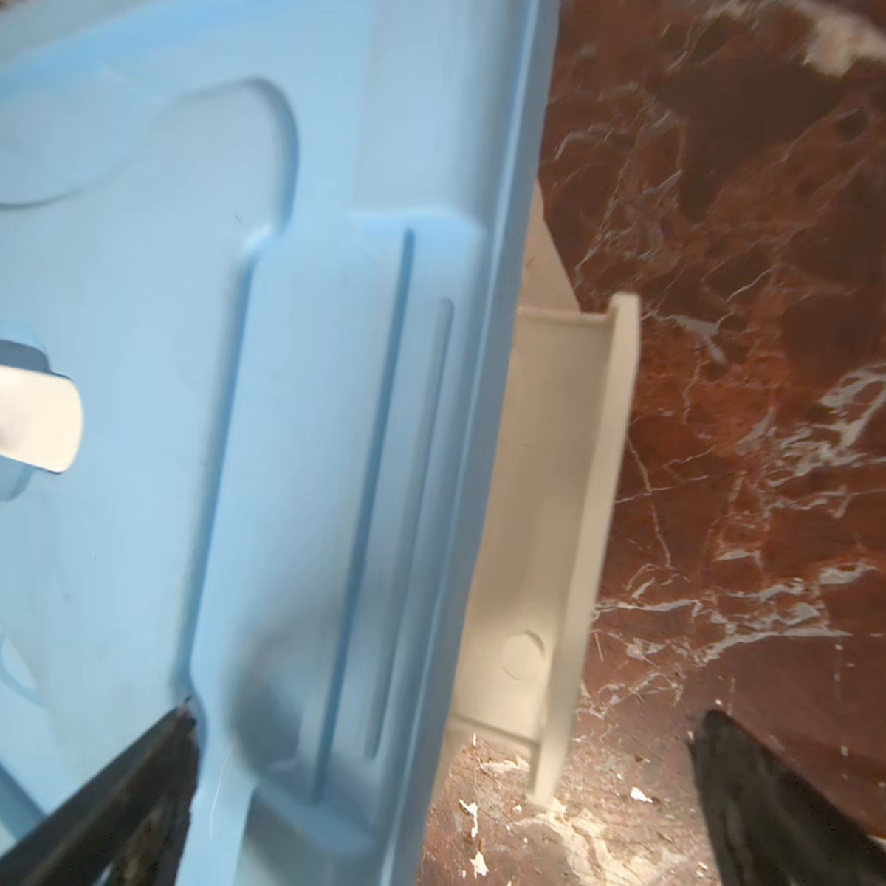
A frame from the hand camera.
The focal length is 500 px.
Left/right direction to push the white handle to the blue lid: right.
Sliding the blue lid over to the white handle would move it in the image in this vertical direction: down.
